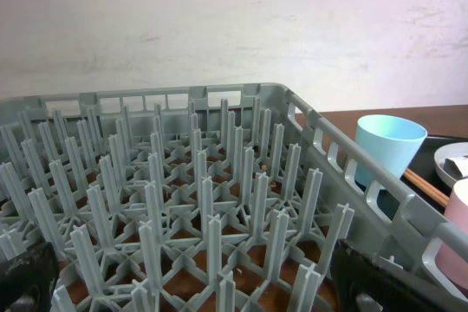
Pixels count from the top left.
If the cup were moved to the opposite side of the gripper, would it then be to the left of the gripper from the camera's view?
yes
In a list sorted by decreasing x-coordinate, would an object exactly at the image centre come before or after the cup?
after
